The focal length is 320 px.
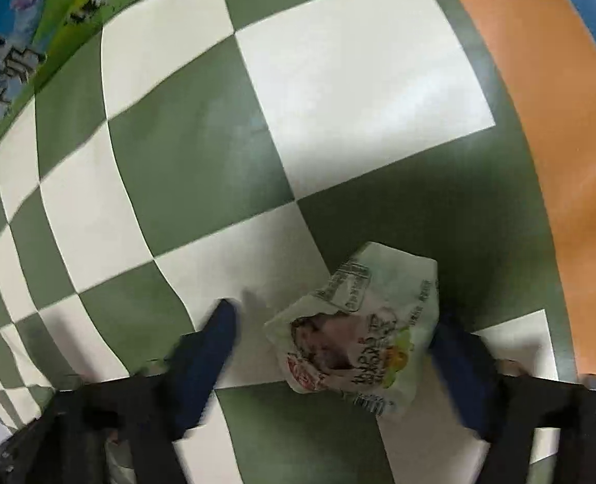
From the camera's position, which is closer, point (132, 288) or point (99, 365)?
point (132, 288)

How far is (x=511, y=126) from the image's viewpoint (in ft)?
0.28

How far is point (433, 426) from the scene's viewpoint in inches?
4.32

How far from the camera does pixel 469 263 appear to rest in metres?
0.10

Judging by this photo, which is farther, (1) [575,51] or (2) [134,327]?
(2) [134,327]

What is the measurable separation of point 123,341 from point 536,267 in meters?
0.21

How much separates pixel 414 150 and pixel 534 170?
4.4 cm

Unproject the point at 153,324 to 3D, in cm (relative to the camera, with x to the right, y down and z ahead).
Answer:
(-7.8, 4.4, 15.4)

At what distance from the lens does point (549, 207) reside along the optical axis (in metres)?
0.08

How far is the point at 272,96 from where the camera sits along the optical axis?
10.9 cm

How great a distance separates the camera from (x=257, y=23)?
105mm

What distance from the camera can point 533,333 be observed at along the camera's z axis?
93 millimetres

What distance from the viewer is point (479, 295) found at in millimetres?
100

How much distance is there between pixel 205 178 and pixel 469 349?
0.373 ft

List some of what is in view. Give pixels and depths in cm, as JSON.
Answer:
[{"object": "pale green packet", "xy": [364, 335], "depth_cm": 9.4}]

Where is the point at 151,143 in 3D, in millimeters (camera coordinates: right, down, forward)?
(-67, -43, 129)

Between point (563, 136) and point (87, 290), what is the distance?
0.810ft

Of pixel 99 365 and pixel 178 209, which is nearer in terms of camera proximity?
pixel 178 209
